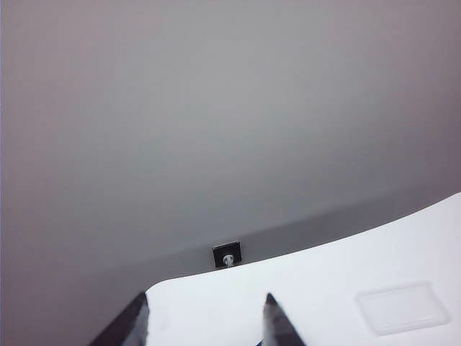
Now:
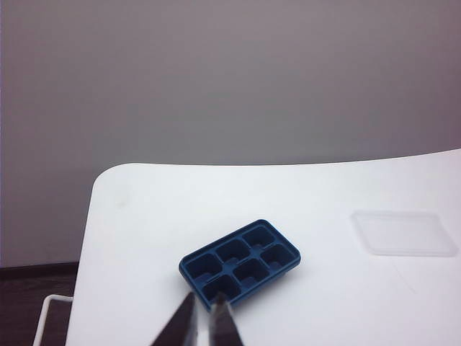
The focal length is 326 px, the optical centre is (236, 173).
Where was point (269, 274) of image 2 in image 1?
out of view
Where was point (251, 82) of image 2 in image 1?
[251, 163]
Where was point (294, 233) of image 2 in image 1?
[309, 326]
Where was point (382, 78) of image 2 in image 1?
[368, 135]
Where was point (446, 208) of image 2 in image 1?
[437, 272]
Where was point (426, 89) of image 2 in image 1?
[412, 134]
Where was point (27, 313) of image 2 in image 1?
out of view
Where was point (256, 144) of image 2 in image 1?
[267, 210]
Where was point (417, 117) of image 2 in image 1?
[410, 158]
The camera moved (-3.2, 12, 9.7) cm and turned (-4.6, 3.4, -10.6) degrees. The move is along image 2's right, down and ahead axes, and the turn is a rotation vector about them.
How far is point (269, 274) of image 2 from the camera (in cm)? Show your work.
Match in image 1: out of view, so can't triangulate
Estimated depth ≈ 31.3 cm
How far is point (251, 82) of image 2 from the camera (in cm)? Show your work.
Match in image 1: (251, 163)
Lens distortion: small
Corrected for the turn = (251, 163) rotated by (4.6, -3.4, 10.6) degrees = (236, 138)
Disparity in y = 138 − 82 = 56 px
Pixels from centre = 138 − 173 = -35 px
Depth = (focal length × move down − pixels from centre × move ahead) ÷ disparity = (326 × 12 − (-35) × 9.7) ÷ 56 = (3912 − (-339.5)) ÷ 56 = 4251.5 ÷ 56 = 75.9 cm
